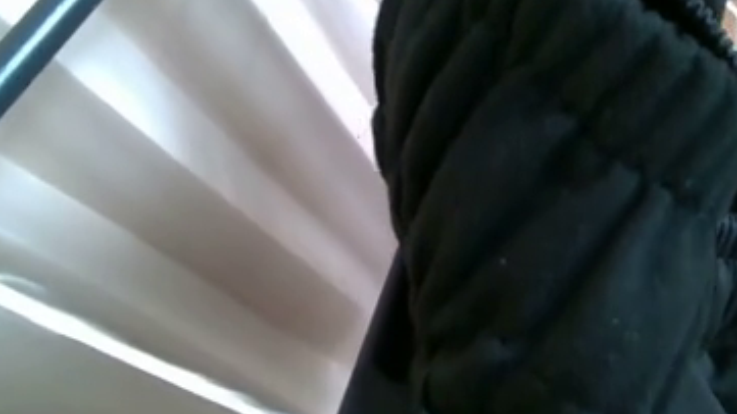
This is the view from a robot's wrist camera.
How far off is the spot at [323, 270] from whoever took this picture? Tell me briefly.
It's 104.4 cm away.

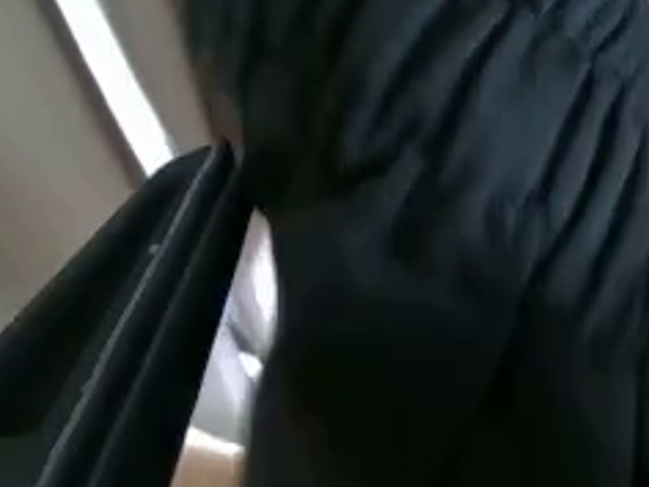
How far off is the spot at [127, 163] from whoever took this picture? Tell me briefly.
It's 71.2 cm away.

